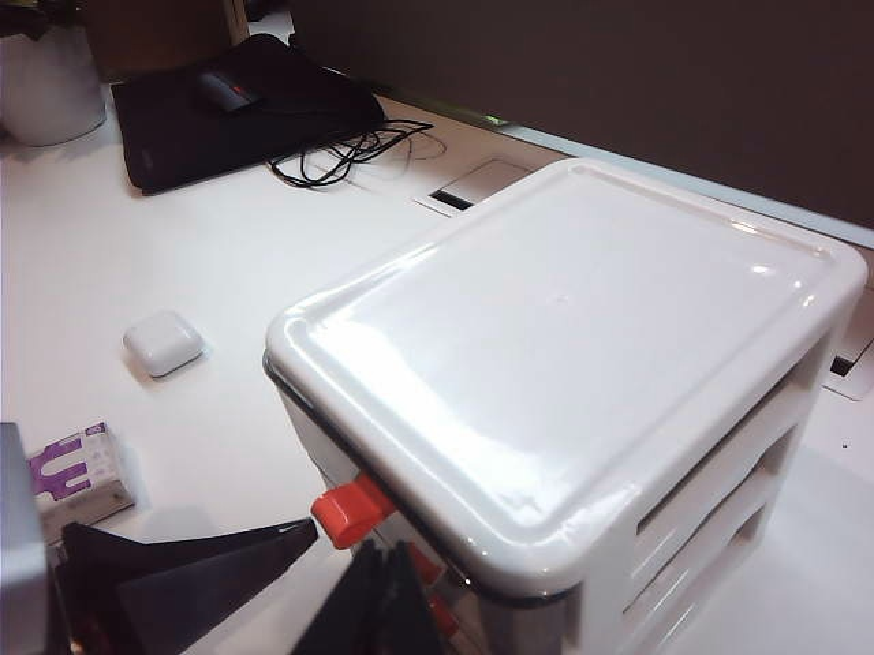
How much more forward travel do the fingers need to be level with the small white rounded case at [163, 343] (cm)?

30.0 centimeters

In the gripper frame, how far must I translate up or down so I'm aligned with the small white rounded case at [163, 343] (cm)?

down by 15.7 centimeters

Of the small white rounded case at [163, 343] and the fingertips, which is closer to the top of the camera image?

the small white rounded case at [163, 343]

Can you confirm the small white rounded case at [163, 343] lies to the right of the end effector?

no

